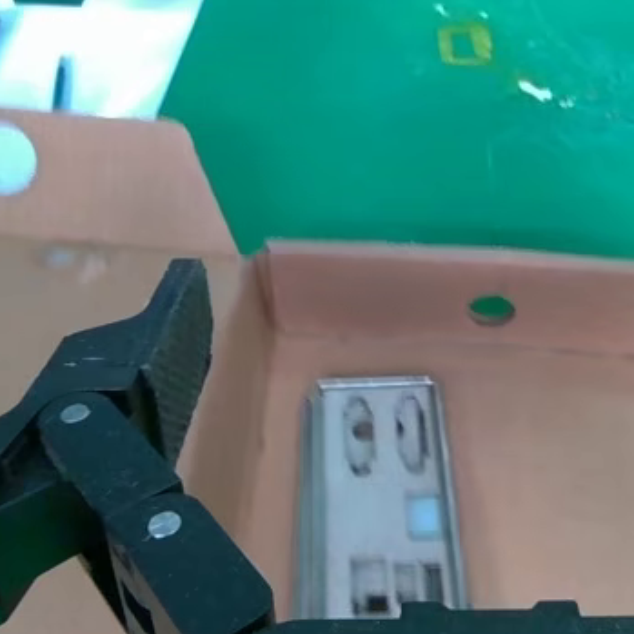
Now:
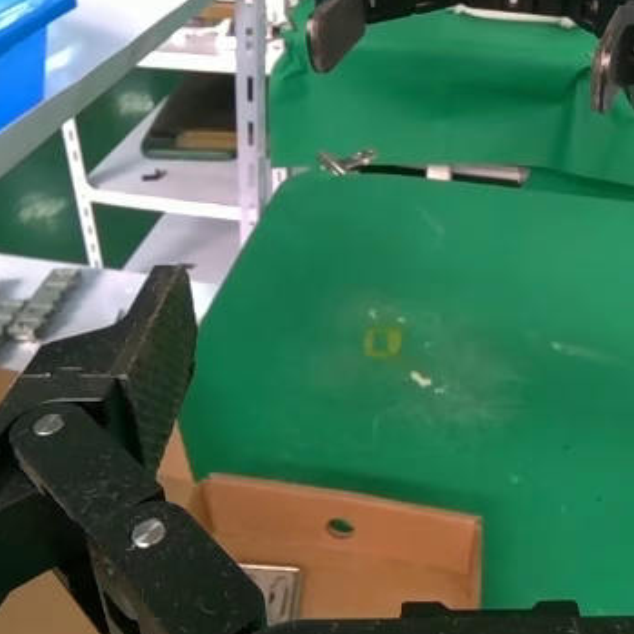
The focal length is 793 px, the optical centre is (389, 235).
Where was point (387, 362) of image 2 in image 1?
[481, 71]
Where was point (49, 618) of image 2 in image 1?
hidden
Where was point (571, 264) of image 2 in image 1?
out of view
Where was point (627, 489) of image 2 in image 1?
out of view
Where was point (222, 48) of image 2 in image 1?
out of view
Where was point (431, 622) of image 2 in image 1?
on the gripper
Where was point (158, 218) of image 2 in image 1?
out of view
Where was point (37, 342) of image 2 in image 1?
out of view
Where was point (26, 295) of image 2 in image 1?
out of view
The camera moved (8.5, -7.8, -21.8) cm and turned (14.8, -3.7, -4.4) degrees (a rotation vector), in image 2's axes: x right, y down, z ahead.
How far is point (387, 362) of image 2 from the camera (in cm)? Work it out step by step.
Same point in image 1: (481, 71)
Lens distortion: small
Corrected for the turn = (481, 71) rotated by (-14.8, 3.7, 4.4) degrees = (536, 287)
Disparity in x = 536 - 387 = 149 px
Pixels from centre = 536 - 389 = 147 px
Depth = (focal length * move right - pixels from centre * move ahead) / disparity = (793 * 8.5 - 147 * (-21.8)) / 149 = (6740.5 - (-3204.6)) / 149 = 9945.1 / 149 = 66.7 cm
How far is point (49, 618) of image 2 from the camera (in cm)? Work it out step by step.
Same point in image 1: hidden, so can't triangulate
Estimated depth ≈ 41.1 cm
